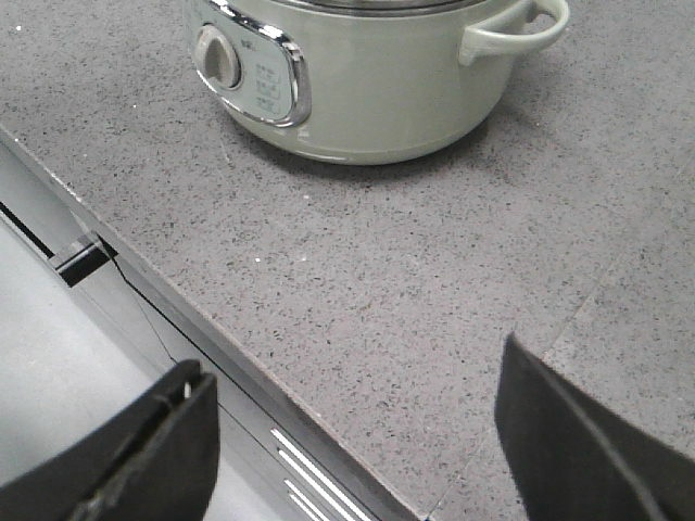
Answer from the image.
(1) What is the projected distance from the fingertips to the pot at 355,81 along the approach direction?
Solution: 9.4 inches
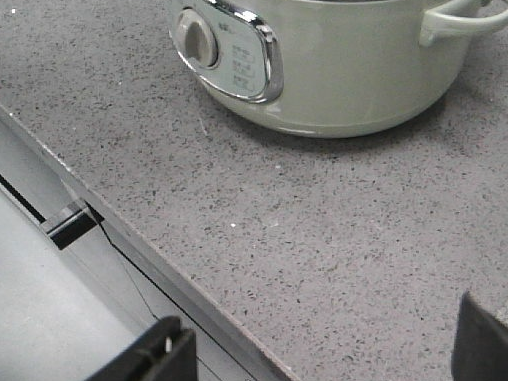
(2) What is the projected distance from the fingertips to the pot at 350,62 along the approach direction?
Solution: 9.5 inches
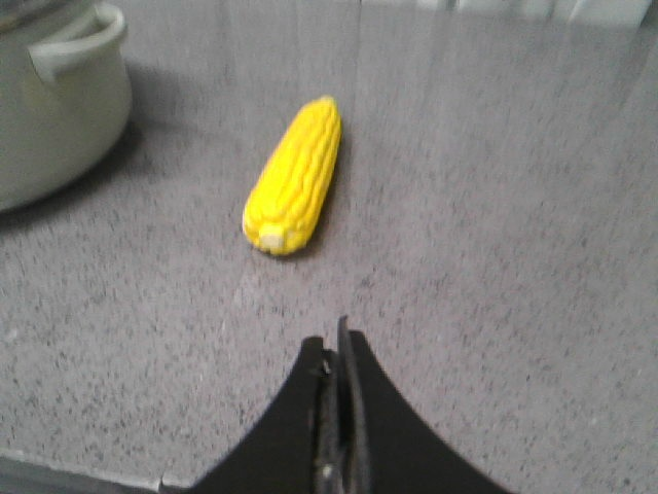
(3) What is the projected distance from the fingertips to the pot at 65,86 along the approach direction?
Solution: 10.1 inches
